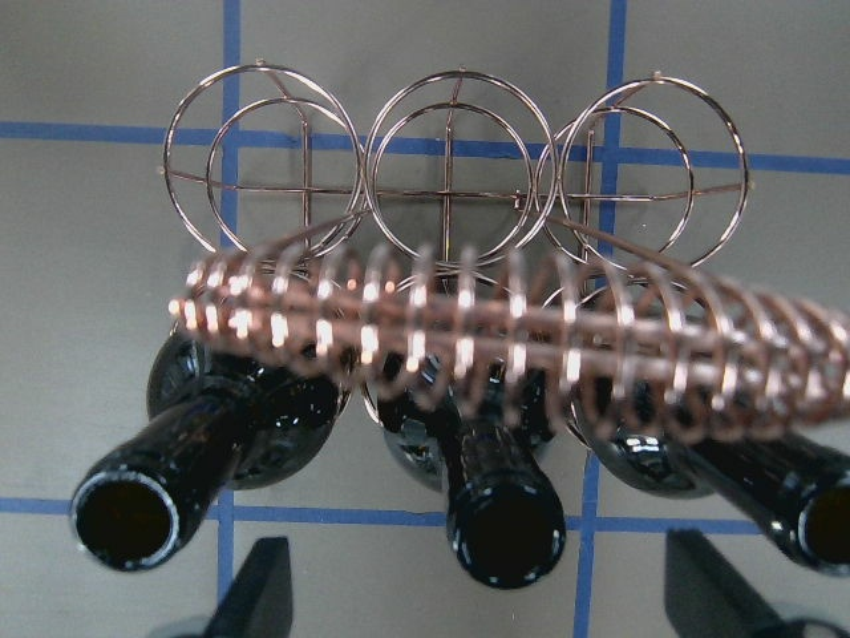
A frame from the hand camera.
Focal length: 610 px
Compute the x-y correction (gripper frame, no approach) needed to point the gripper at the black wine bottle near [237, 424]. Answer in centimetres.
6.8 left / 2.6 up
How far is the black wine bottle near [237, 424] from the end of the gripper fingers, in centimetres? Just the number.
7.6
